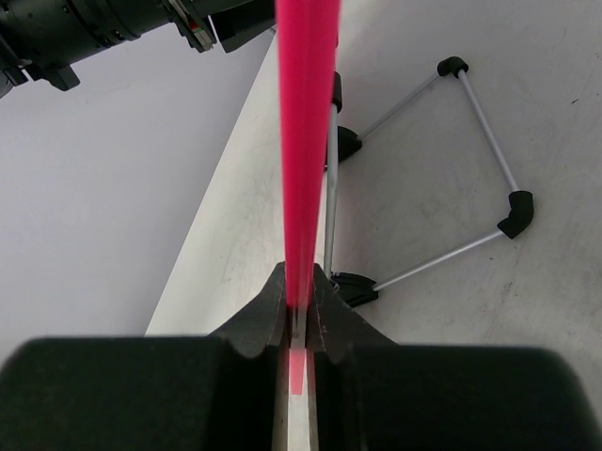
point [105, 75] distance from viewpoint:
25 inches.
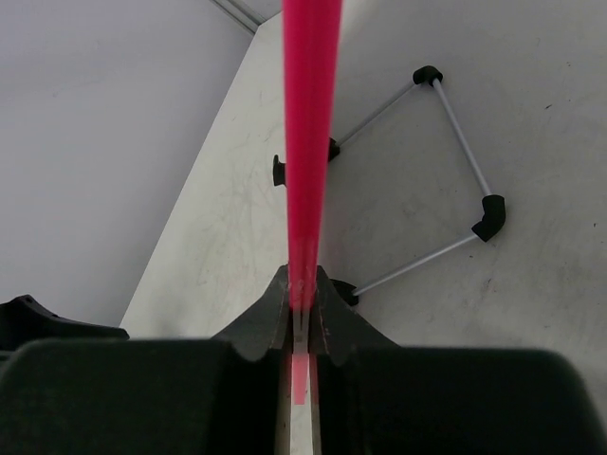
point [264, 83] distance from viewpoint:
22 inches.
